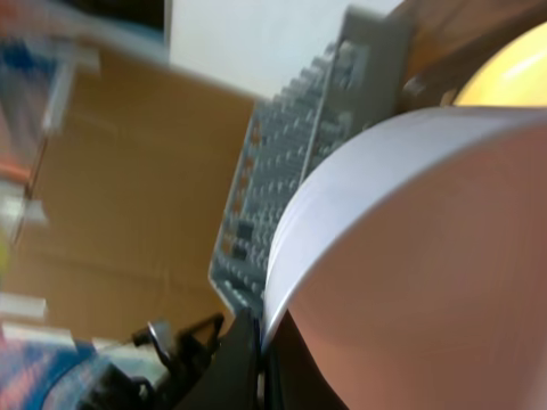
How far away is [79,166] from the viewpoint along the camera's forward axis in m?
0.981

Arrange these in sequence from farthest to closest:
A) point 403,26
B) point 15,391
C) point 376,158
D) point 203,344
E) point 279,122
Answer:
point 15,391 → point 279,122 → point 203,344 → point 403,26 → point 376,158

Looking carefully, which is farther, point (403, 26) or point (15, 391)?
point (15, 391)

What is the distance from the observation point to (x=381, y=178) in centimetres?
7.9

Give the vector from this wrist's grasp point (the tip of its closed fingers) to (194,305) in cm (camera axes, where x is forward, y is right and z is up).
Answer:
(98.8, -23.0, -26.3)

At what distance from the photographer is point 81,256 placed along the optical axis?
992mm

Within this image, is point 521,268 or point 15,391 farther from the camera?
point 15,391

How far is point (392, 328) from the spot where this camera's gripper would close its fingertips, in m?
0.080

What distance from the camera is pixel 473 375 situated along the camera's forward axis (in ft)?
0.485

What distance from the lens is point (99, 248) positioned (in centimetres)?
100.3

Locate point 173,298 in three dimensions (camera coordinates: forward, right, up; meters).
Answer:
(1.065, -0.290, -0.273)

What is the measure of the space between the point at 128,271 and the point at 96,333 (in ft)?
0.626

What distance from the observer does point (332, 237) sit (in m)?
0.076

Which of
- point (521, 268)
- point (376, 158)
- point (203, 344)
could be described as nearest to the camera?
point (376, 158)

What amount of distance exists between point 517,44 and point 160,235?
3.053ft

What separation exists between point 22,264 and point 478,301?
3.633 ft

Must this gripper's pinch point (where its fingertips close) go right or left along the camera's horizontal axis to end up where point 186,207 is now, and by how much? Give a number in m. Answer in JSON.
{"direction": "left", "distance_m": 0.249}

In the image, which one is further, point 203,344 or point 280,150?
point 280,150

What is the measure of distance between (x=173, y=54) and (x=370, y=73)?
66.1cm

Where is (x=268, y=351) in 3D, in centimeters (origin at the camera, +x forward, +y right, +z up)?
(7.3, -0.1, -2.9)

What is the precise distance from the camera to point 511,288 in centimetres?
14.7

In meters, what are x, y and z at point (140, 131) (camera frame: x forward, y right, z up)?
(1.020, -0.372, 0.206)

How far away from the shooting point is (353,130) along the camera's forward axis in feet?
1.618

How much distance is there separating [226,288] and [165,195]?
0.401 m

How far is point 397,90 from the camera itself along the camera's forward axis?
1.660 ft

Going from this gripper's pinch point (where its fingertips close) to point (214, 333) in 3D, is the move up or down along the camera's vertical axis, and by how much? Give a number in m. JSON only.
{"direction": "down", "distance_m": 0.177}

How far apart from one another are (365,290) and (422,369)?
39 millimetres
